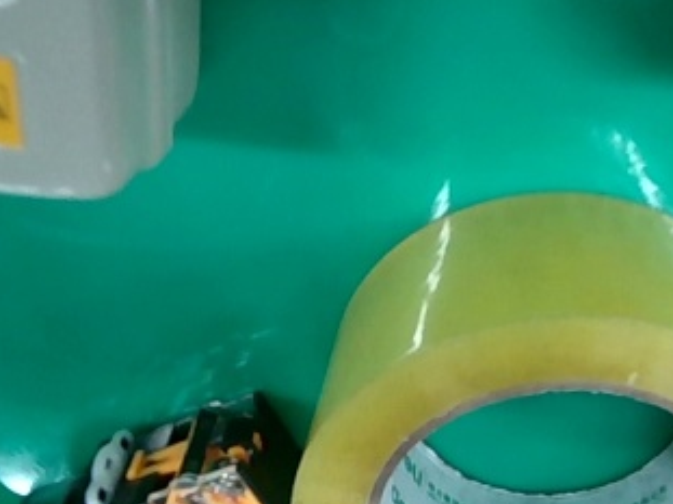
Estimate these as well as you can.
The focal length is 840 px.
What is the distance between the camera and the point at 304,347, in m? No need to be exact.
0.21
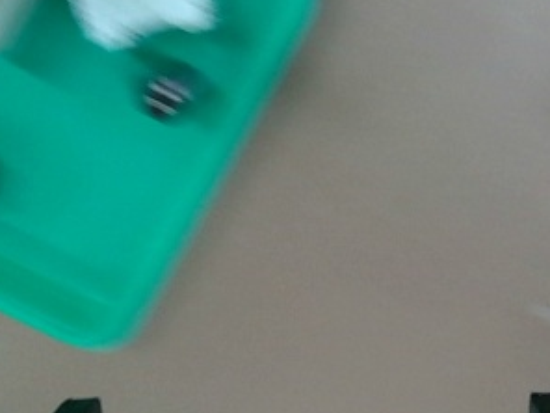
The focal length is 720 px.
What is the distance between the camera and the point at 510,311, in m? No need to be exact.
0.55
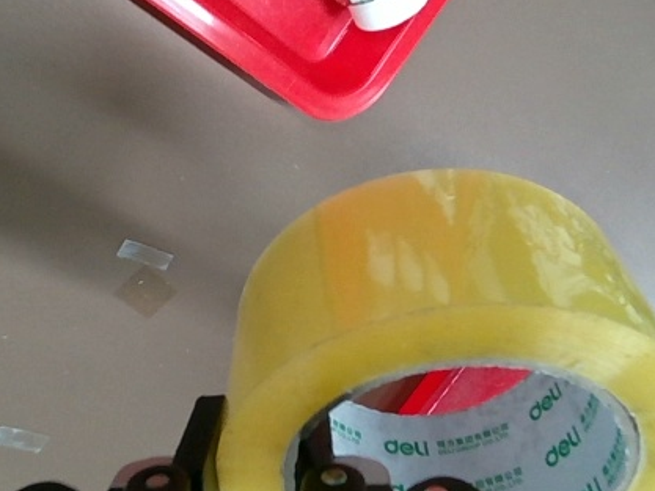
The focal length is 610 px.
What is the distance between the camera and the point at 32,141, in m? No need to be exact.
0.28
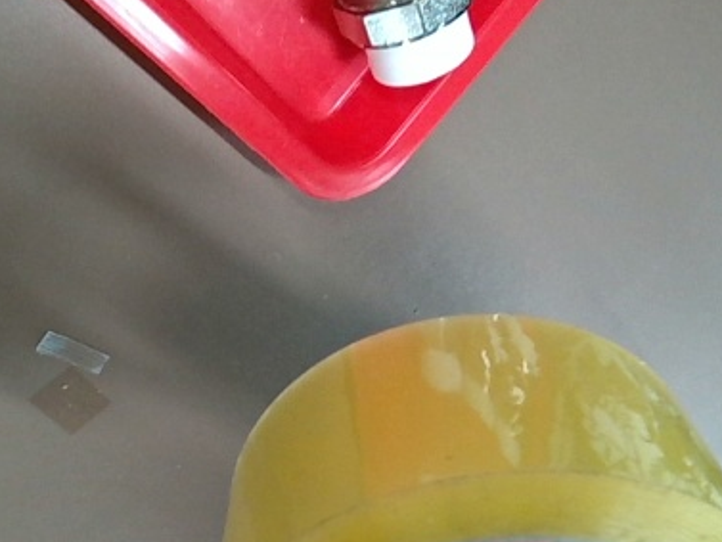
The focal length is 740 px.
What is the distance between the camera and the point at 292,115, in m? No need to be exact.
0.31
